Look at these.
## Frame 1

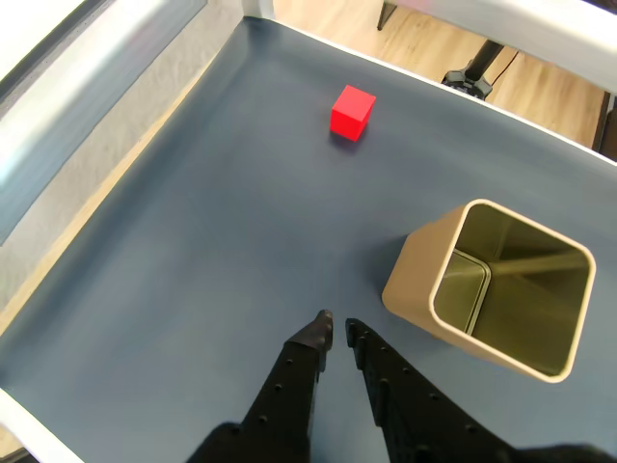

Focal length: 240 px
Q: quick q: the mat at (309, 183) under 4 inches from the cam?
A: No
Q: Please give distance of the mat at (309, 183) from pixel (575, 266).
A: roughly 7.2 inches
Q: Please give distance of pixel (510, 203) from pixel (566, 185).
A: Best guess: 2.4 inches.
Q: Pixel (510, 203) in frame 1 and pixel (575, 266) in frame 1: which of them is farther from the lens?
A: The more distant is pixel (510, 203) in frame 1.
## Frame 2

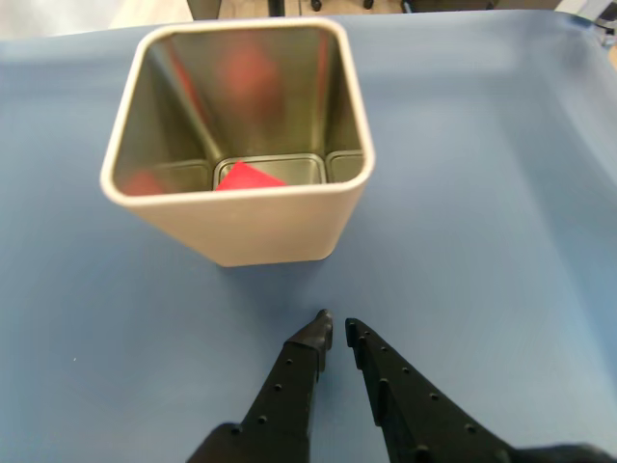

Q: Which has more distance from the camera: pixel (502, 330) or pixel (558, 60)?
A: Pixel (558, 60) is deeper.
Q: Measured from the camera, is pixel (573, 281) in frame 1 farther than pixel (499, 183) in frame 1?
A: No
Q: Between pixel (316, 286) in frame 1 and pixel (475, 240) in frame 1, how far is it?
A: I get 5.0 inches.
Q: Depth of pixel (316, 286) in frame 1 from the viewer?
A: 8.2 inches from the camera.
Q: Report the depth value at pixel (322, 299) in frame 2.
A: Pixel (322, 299) in frame 2 sits about 6.2 inches away.
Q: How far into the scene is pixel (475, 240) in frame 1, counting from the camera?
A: 6.9 inches.
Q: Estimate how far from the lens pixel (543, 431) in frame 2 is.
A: It's roughly 5.4 inches from the lens.
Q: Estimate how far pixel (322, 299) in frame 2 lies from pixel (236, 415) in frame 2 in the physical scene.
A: Straight line: 3.3 inches.
